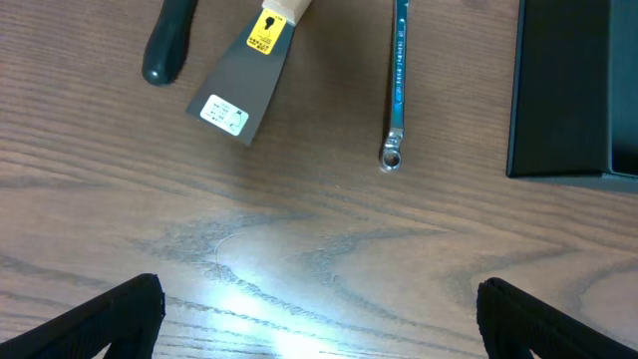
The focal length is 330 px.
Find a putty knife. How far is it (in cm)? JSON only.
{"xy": [229, 104], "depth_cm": 22.7}
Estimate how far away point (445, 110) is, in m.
0.25
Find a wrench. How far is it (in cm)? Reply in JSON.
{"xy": [391, 160], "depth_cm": 24.3}
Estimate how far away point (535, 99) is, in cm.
23.5
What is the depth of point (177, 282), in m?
0.23
